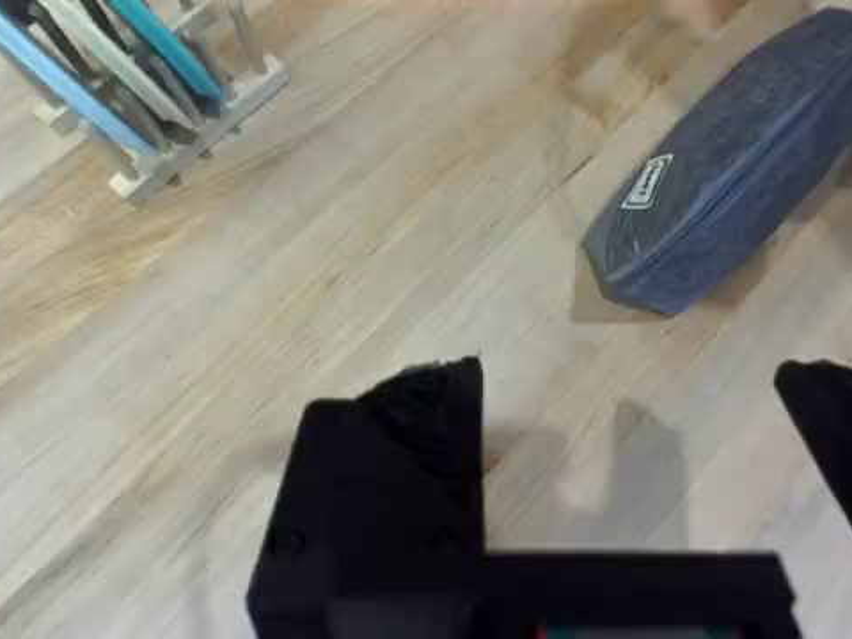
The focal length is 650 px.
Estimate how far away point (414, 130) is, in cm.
42.0
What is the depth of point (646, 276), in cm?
36.1
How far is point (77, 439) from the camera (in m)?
0.35
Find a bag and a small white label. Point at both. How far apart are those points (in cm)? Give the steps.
Bag: pixel (744, 157), depth ≈ 33.0 cm
Small white label: pixel (641, 196), depth ≈ 37.4 cm
Gap in the image plane ≈ 4.3 cm
Depth gap = 37.4 − 33.0 = 4.4 cm
Straight-line distance = √(gap in the image plane² + depth gap²) = √(4.3² + 4.4²) = 6.2 cm
